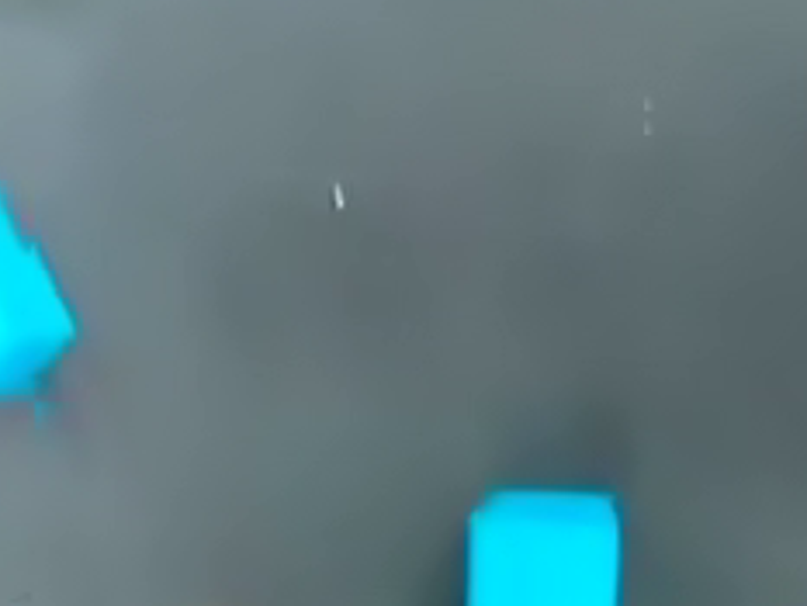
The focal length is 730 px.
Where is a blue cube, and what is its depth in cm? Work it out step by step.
Location: (545, 569)
Edges: (465, 576), (621, 576)
Apparent span = 621 - 465 = 156 px
Real span: about 3.2 cm
Distance from the camera = focal length * real span / apparent span = 730 * 3.2 / 156 = 15.0 cm
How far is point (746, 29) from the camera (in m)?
0.160
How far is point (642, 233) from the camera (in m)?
0.166
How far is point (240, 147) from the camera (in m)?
0.177
